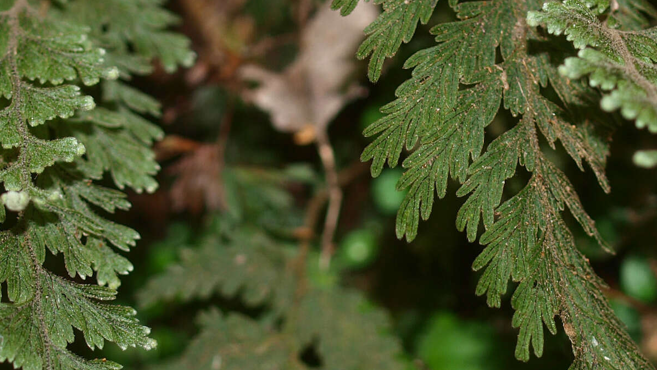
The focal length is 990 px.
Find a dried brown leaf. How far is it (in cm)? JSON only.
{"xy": [312, 73], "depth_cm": 14.6}
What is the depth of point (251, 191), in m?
0.148
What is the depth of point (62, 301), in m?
0.097
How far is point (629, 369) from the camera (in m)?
0.093
